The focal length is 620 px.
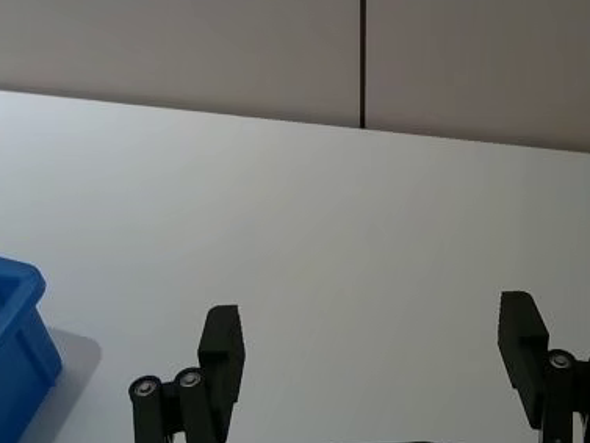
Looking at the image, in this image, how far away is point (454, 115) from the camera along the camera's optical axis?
0.479 metres

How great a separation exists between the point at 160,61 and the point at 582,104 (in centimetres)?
34.4

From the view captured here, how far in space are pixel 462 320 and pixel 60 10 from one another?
1.330 ft

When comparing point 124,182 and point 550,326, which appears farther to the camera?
point 124,182

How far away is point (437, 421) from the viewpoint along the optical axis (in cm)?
32.6

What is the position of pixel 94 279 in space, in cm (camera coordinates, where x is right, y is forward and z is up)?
(-12.7, 41.4, -3.6)

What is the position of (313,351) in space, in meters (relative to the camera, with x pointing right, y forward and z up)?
(0.012, 0.363, -0.074)

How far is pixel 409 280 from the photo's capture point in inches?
15.43

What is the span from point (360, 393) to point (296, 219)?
0.458ft

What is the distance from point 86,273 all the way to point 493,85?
0.317m

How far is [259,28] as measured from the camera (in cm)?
47.6

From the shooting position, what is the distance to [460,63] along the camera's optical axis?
1.462 ft

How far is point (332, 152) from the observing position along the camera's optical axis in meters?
0.485

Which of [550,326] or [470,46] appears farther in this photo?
[470,46]

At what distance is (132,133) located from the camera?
0.520 meters

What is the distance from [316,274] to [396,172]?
0.112 meters

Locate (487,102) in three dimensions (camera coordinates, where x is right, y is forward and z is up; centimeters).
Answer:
(15.0, 46.2, 9.2)

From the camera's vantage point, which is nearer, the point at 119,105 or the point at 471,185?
the point at 471,185

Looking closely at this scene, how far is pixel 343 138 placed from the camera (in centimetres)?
49.5

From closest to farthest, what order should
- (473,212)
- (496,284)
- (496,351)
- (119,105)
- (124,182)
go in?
1. (496,351)
2. (496,284)
3. (473,212)
4. (124,182)
5. (119,105)

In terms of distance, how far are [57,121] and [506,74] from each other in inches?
14.70

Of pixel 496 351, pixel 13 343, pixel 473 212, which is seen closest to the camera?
pixel 13 343

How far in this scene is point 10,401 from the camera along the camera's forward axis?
1.057ft
